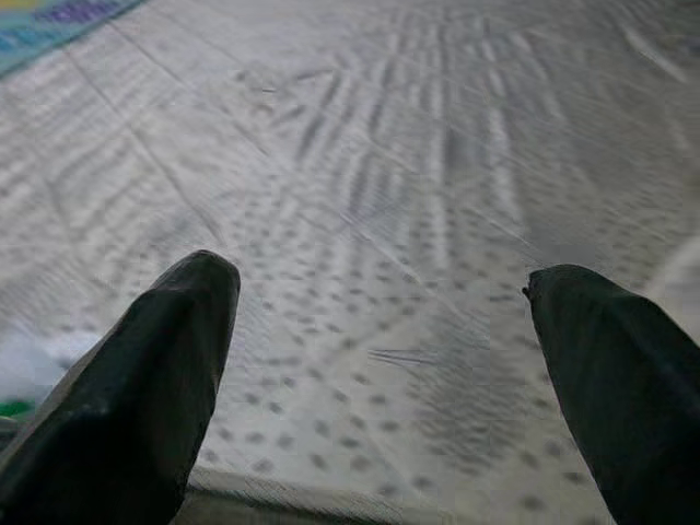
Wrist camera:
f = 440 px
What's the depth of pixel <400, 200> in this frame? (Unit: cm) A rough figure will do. roughly 40 centimeters
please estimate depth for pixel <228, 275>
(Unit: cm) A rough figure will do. roughly 10 centimeters
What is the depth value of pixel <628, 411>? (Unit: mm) roughly 69 millimeters
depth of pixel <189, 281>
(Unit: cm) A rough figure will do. roughly 8 centimeters
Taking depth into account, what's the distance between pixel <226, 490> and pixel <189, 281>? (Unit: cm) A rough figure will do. roughly 19 centimeters
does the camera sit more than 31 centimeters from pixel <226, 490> nope
